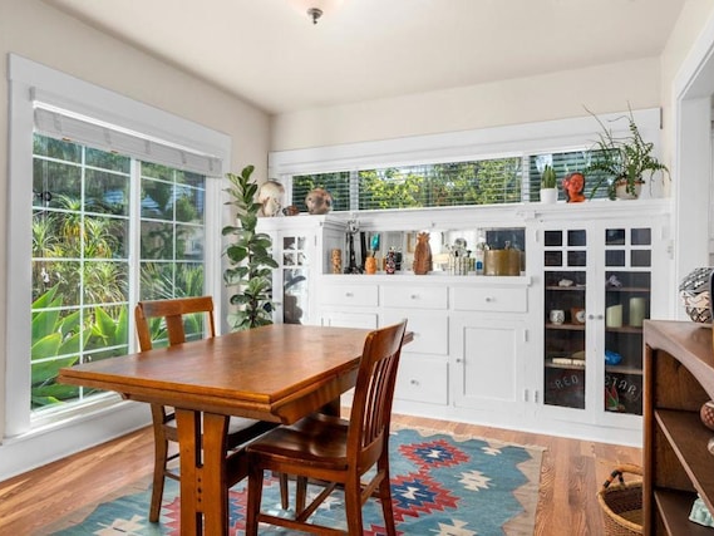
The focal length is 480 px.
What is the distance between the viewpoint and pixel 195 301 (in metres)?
2.38

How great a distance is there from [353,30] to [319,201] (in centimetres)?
153

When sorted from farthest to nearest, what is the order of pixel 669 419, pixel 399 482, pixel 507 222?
pixel 507 222 > pixel 399 482 > pixel 669 419

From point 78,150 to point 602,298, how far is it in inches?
140

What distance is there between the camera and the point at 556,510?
7.45 ft

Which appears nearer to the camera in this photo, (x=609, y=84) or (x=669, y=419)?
(x=669, y=419)

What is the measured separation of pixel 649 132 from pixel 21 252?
406 centimetres

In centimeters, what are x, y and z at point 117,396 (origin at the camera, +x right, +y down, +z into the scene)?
(-166, 89, 329)

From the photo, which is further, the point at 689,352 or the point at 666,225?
the point at 666,225

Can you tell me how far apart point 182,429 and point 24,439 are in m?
1.76

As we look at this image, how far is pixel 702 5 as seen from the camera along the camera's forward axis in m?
2.39

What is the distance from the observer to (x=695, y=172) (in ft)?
9.44

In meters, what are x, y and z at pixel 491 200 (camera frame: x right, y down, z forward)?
(1.09, -0.55, 3.95)

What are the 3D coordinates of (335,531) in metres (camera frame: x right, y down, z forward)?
(-0.07, 0.85, 1.55)

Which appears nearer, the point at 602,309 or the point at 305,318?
the point at 602,309

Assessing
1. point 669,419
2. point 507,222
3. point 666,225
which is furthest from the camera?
point 507,222

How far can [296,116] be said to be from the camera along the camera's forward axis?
15.0ft

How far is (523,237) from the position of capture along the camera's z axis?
3746 millimetres

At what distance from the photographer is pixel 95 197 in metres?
3.16

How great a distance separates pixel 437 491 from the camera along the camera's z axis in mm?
2416

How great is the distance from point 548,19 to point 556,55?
0.56 meters

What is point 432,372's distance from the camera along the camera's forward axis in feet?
12.0

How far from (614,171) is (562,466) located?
78.1 inches
